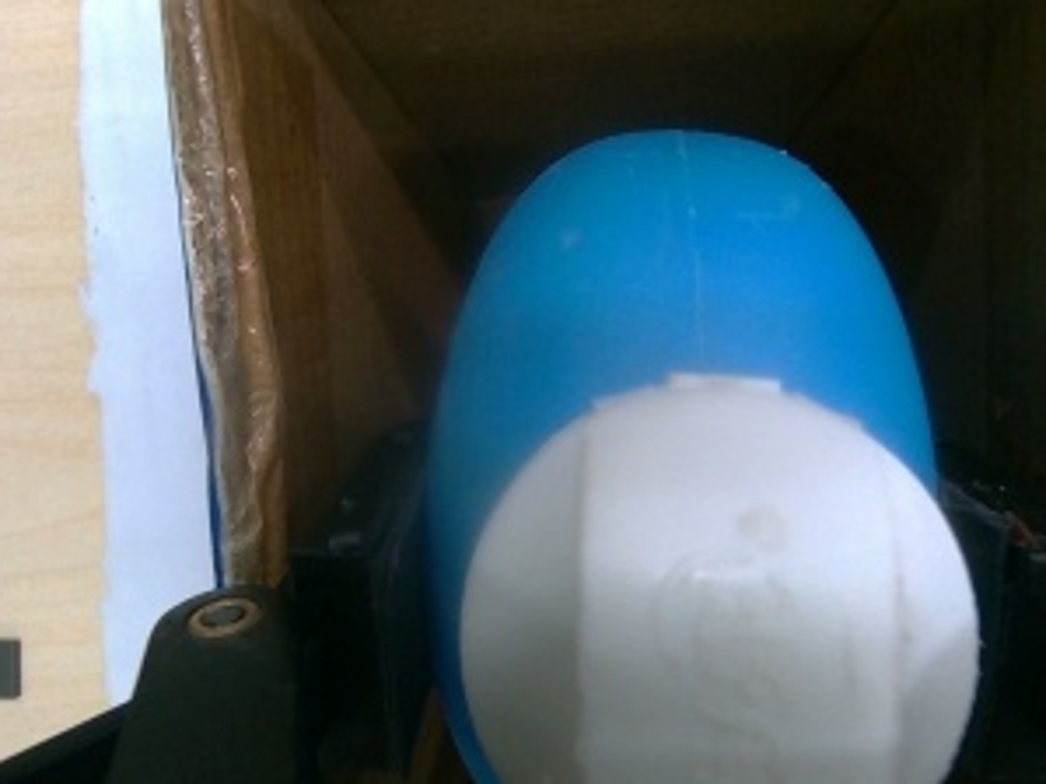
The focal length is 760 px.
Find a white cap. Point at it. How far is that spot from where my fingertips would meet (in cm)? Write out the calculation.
Where the fingertips would meet: at (653, 465), depth ~ 11.2 cm
White cap: at (722, 638), depth ~ 5.5 cm
Forward = object depth - fingertip depth = 5.5 - 11.2 = -5.7 cm
Right of the fingertips ~ 0.0 cm
Down from the fingertips ~ 0.9 cm
Straight-line distance = sqrt(forward**2 + right**2 + down**2) = sqrt((-5.7)**2 + 0.0**2 + 0.9**2) = 5.8 cm
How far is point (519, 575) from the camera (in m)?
0.061
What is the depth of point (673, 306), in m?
0.071
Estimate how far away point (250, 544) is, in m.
0.069
